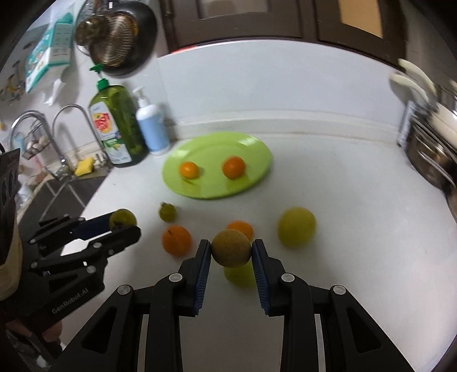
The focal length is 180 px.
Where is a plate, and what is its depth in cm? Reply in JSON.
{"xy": [208, 151], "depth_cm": 39.3}
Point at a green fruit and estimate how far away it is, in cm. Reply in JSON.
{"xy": [297, 222], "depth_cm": 19.2}
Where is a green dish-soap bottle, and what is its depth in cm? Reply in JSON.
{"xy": [111, 109], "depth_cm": 29.8}
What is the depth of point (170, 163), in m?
0.36
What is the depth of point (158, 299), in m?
0.06
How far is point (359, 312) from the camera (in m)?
0.05
